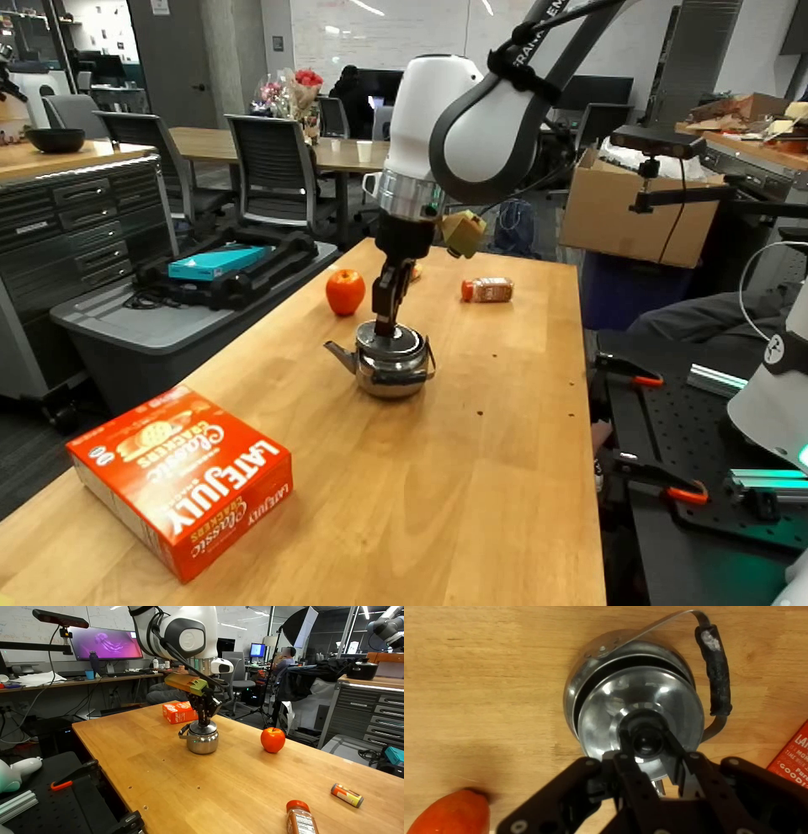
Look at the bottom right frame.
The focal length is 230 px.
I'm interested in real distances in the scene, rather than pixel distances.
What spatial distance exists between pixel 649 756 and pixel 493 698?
0.590ft

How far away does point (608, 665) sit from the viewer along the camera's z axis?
0.165 m

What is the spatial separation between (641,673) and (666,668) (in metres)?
0.023

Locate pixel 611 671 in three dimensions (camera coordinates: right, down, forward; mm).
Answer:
(4, -35, 164)

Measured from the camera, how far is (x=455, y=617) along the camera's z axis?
0.675ft

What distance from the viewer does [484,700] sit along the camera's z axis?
0.246 m

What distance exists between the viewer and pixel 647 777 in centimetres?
10.0

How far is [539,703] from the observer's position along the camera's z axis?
25.2cm

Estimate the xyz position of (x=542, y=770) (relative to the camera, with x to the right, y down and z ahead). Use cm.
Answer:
(-8.2, 6.4, 29.8)

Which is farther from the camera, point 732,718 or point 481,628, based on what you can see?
point 732,718

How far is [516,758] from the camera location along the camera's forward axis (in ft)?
0.939

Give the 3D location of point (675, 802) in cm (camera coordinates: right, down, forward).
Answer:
(2.8, 3.3, 9.4)

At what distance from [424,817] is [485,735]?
100 millimetres

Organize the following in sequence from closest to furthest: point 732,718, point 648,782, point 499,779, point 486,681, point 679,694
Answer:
1. point 648,782
2. point 679,694
3. point 486,681
4. point 732,718
5. point 499,779

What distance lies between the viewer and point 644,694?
0.164 metres

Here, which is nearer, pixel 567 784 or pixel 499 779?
pixel 567 784

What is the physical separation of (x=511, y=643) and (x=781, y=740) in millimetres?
341

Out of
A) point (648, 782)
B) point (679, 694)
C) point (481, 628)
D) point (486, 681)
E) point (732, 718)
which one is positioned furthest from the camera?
point (732, 718)

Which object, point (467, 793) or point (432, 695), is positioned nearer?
point (432, 695)

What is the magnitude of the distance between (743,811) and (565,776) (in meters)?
0.071

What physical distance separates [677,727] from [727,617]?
12.9 centimetres

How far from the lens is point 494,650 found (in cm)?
22.2

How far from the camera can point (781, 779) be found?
106 mm
